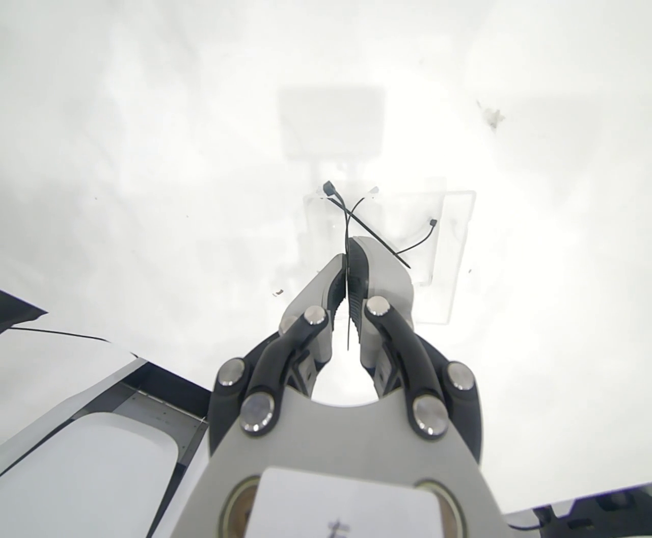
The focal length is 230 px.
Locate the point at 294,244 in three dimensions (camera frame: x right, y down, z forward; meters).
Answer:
(-0.042, -0.006, 0.187)

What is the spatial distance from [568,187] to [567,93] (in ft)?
0.182

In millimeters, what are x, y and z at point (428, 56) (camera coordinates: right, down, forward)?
(46, -108, 126)

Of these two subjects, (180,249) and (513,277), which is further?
(180,249)

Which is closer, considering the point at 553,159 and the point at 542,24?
the point at 542,24

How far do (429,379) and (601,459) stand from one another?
41.5 centimetres

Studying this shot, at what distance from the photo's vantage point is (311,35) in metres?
0.127

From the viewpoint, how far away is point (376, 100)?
0.450 ft

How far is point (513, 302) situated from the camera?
0.624 feet

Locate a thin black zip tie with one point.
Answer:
(349, 335)

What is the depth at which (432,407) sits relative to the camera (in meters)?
0.057

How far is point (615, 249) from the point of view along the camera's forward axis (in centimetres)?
16.2

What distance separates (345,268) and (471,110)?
12.1 cm

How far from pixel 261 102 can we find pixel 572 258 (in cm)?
24.5

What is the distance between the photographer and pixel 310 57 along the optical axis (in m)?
0.131

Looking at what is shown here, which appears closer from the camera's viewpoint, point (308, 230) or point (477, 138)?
point (477, 138)

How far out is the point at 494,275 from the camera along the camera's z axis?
181 millimetres

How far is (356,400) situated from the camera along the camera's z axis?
273 mm

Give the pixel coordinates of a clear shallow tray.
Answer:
(454, 239)
